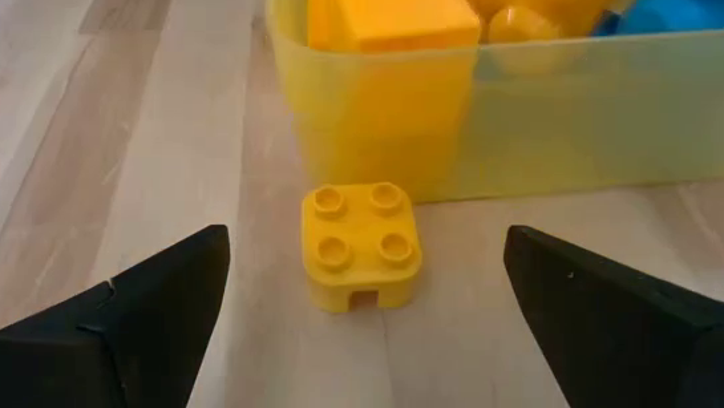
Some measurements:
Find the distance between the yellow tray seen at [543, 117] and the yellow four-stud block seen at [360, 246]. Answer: ~6.2 cm
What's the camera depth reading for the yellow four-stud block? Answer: ~11.6 cm
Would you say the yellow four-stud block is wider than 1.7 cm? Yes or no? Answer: yes
